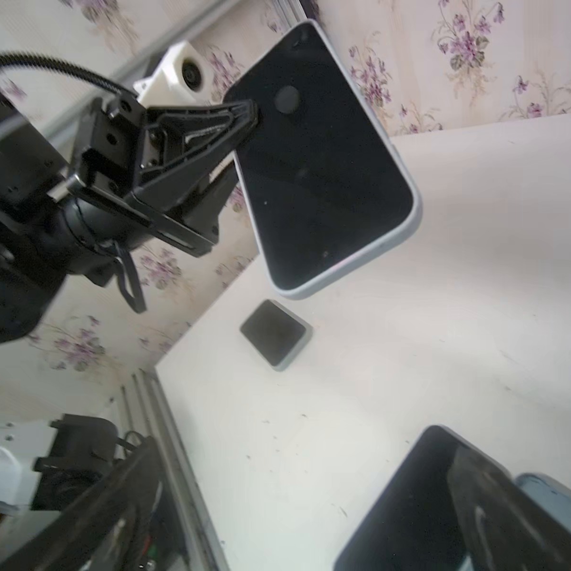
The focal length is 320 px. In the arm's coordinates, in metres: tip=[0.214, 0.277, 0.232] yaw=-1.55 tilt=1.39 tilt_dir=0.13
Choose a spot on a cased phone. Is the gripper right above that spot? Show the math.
Cased phone: at (324, 163)
Going straight down, the gripper lands: below the image
Gap right in the image ≈ 0.035 m
Gap up in the image ≈ 0.110 m
Image right, in the arm's axes = (cos(yaw), sin(yaw)) = (cos(-1.55), sin(-1.55)) = (0.021, -1.000)
Image up, in the arm's axes = (-sin(yaw), cos(yaw)) = (1.000, 0.021)
Move = gap right × image right + gap up × image up = 0.035 × (0.021, -1.000) + 0.110 × (1.000, 0.021) = (0.111, -0.033) m
New position = tip + move = (0.214, 0.277) + (0.111, -0.033) = (0.325, 0.244) m
Length of the move = √(0.111² + (-0.033)²) = 0.116 m
Lined up (within 0.02 m)? 0.116 ≥ 0.02, so no
